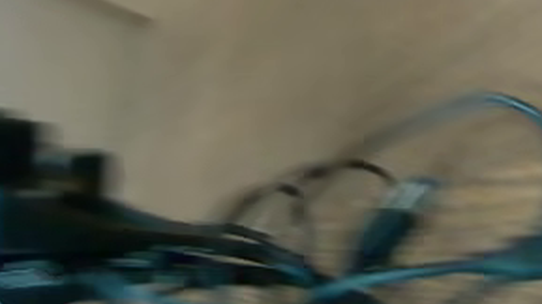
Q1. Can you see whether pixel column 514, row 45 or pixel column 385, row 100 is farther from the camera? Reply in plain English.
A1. It would be pixel column 385, row 100.

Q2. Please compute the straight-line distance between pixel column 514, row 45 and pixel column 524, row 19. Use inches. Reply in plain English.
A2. Roughly 0.6 inches.

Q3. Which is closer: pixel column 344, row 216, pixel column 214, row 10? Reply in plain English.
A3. Pixel column 344, row 216 is closer.

